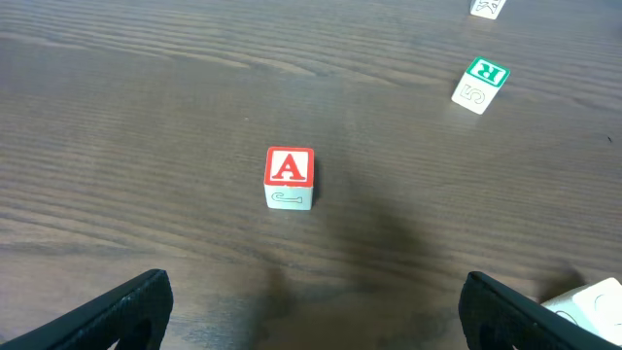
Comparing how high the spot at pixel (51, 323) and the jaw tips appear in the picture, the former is lower.
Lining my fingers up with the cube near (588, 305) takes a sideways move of 14.2 centimeters right.
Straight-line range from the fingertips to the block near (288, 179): 10.3 centimeters.
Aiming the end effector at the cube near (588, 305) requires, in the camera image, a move down.
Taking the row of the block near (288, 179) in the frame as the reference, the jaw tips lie below it.
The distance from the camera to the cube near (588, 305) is 16.0 centimeters.
